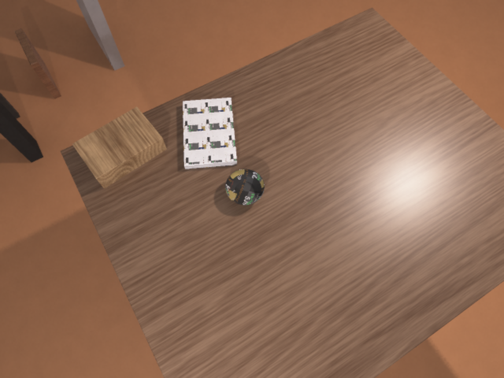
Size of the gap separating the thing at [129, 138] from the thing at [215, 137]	55 mm
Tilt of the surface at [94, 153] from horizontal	0°
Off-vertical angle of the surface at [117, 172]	0°
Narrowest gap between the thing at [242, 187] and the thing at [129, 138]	228 mm
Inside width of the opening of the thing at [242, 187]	110 mm
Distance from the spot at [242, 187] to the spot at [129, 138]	364 mm
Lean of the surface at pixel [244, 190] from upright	90°
